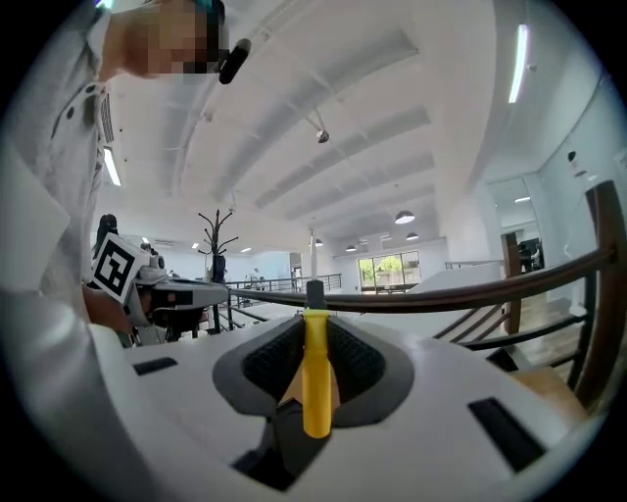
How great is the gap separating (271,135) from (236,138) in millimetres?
761

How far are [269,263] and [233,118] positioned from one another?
5.422m

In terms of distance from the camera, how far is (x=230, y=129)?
7.382ft

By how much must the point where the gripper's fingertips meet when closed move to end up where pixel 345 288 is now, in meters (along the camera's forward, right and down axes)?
(6.835, 1.470, 2.047)

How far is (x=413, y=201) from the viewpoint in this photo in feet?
15.325

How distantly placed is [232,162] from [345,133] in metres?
2.741

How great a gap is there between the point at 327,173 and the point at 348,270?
4.740 m

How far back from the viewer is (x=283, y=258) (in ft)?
21.760

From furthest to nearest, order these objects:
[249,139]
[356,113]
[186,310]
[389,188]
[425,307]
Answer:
[389,188], [249,139], [356,113], [425,307], [186,310]

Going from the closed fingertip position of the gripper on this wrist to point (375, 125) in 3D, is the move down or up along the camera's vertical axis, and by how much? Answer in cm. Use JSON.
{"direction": "up", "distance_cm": 256.1}

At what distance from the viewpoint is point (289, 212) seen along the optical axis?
5.990m

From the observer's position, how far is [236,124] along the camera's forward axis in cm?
216.4

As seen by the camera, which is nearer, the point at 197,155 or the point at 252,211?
the point at 197,155

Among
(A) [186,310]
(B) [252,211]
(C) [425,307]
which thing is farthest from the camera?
(B) [252,211]

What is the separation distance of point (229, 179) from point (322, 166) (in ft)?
8.694

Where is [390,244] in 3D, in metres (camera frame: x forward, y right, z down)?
(6.262, 3.399, -0.042)

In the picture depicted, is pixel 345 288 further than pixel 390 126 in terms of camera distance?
Yes

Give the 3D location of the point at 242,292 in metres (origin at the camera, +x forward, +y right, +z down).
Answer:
(1.371, -0.736, 0.477)

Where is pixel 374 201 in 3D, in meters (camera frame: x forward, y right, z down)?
(5.247, 2.249, -1.667)

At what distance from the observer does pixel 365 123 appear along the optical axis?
2430mm

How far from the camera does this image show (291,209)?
19.079 ft

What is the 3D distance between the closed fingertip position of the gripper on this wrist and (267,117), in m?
3.320

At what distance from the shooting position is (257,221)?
18.903 ft

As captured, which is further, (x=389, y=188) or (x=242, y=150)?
(x=389, y=188)

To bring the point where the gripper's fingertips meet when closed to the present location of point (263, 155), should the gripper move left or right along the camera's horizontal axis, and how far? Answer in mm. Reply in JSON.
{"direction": "left", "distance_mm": 1154}

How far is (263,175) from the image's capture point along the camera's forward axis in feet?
12.698

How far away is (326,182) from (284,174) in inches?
51.98
